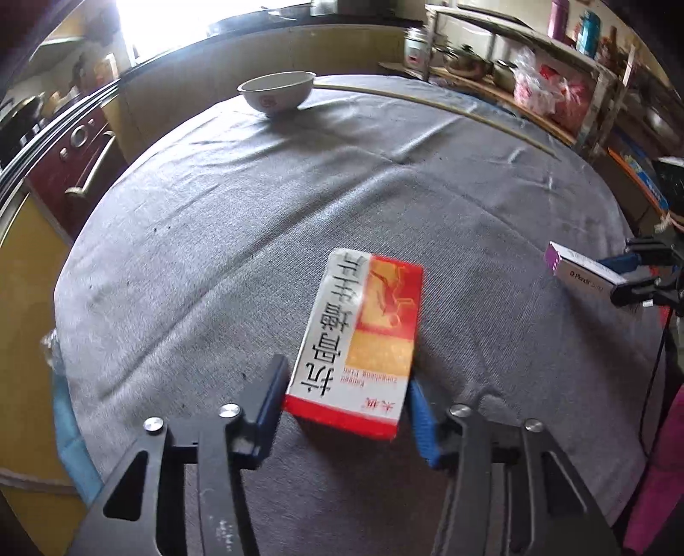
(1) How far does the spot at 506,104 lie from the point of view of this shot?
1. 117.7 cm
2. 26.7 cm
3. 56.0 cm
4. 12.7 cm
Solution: 3
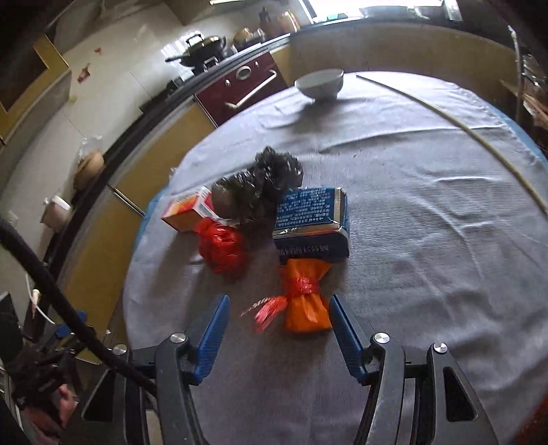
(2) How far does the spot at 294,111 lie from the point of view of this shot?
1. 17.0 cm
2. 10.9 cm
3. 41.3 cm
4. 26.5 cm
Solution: 3
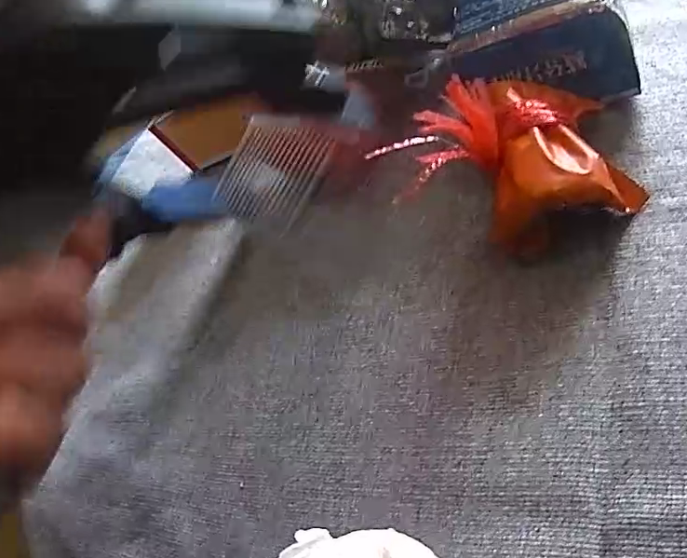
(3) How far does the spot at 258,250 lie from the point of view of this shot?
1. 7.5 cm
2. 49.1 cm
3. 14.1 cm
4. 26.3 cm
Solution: 4
